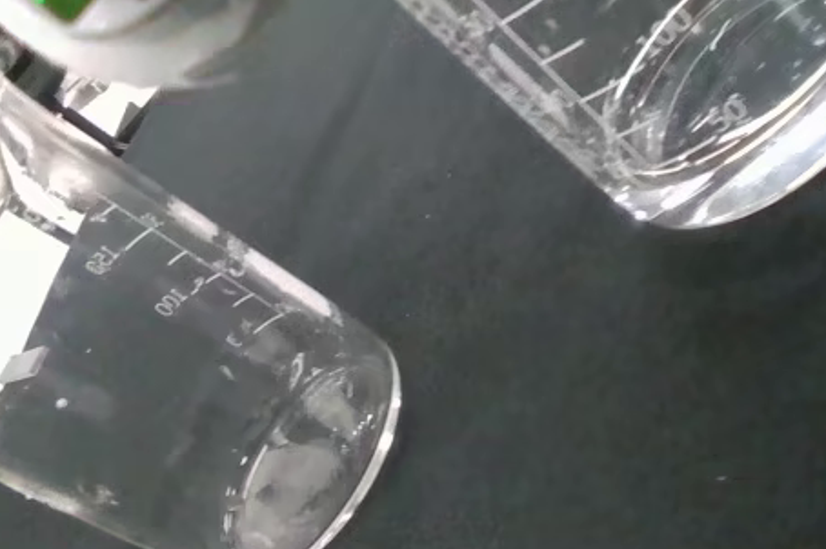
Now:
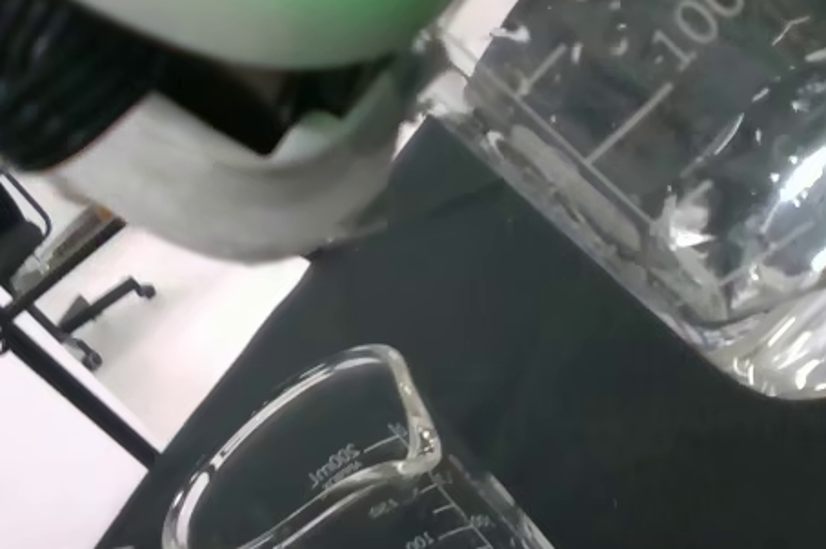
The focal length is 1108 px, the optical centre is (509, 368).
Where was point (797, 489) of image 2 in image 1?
hidden
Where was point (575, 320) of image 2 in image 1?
hidden
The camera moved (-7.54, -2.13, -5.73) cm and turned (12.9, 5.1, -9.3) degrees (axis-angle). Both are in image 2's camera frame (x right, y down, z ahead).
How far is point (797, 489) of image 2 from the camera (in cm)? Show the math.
In image 1: hidden, so can't triangulate
Depth: about 29.3 cm
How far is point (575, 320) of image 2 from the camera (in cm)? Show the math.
In image 1: hidden, so can't triangulate
Depth: about 43.4 cm
